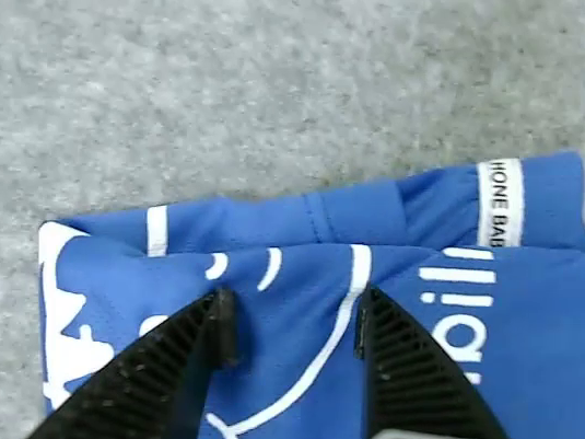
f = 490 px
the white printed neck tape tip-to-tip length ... 0.023 m.
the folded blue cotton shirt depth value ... 0.128 m.
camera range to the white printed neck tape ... 0.133 m.
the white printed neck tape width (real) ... 0.012 m.
